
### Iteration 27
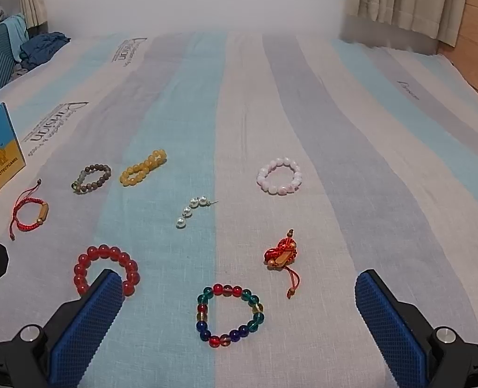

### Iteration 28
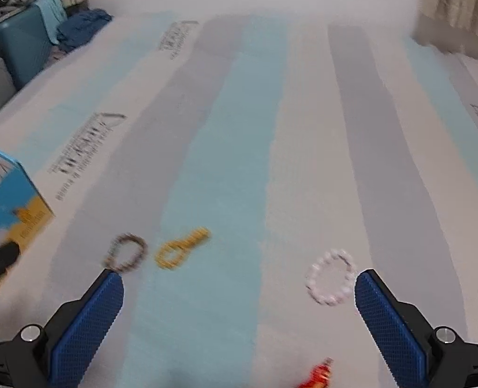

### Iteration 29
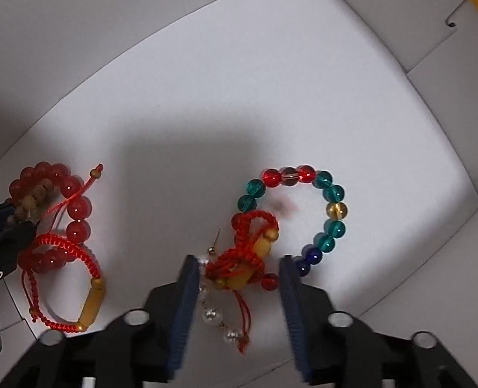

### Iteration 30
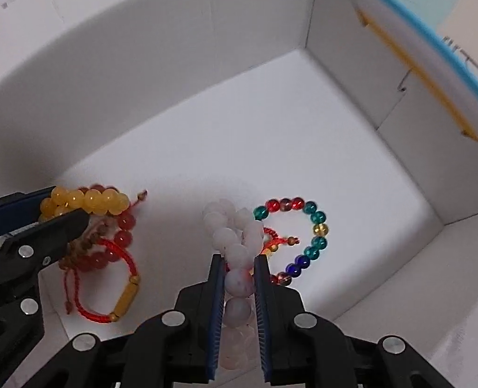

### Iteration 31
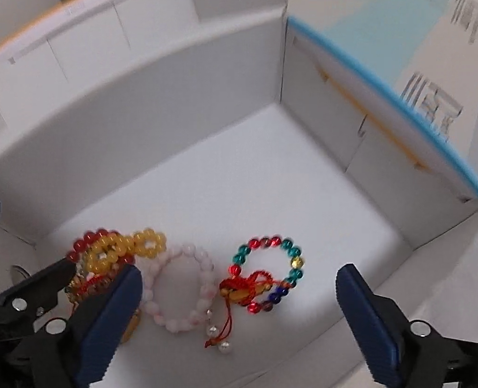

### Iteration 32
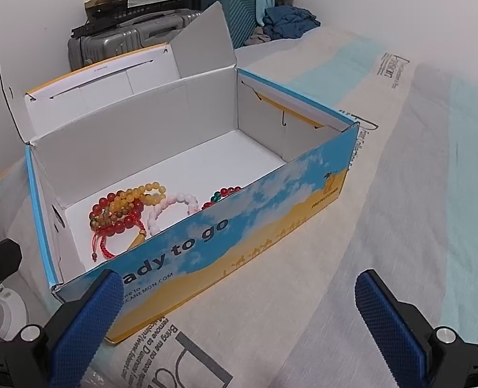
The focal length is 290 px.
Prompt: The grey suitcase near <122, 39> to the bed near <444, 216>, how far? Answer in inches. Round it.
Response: 33

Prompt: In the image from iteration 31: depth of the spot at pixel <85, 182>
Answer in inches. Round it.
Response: 10

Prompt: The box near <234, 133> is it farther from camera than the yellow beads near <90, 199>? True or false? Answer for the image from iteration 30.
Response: true

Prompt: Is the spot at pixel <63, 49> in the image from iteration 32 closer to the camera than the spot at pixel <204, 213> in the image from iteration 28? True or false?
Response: false

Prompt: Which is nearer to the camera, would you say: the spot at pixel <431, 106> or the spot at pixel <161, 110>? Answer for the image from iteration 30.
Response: spot at pixel <431, 106>

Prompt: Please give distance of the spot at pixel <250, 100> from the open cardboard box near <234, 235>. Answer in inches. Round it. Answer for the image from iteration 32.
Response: 10

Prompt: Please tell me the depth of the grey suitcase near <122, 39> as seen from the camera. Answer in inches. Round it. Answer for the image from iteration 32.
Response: 25

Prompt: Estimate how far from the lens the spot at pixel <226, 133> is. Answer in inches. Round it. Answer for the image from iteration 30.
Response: 9

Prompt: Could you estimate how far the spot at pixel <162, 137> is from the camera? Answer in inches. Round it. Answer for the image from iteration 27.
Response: 19

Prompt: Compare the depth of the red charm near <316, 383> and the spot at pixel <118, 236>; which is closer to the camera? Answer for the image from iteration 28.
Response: red charm near <316, 383>

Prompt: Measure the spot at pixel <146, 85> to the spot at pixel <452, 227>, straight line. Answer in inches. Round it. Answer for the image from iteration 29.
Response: 9

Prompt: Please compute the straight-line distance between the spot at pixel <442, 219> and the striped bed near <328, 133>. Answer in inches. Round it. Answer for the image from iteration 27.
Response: 11

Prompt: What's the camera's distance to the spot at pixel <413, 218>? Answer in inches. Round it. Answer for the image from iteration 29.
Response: 6

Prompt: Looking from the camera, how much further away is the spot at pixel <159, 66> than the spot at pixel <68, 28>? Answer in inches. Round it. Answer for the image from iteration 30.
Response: 3

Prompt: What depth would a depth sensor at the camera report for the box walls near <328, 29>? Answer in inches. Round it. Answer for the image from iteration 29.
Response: 6

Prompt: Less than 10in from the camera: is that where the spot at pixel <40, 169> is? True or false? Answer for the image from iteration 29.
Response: true

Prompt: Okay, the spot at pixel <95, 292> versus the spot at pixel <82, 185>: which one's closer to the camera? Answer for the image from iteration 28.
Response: spot at pixel <95, 292>

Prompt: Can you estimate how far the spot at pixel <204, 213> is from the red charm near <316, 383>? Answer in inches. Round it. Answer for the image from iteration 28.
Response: 11

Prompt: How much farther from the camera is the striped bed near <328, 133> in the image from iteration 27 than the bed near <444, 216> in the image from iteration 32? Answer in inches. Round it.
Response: 6

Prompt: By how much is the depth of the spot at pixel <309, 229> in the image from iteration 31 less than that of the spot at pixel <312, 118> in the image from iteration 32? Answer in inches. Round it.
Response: 4

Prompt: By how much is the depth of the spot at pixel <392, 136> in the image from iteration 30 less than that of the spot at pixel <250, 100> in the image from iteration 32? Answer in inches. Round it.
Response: 9

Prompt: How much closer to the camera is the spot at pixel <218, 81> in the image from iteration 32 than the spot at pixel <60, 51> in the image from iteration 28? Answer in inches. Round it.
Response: 19

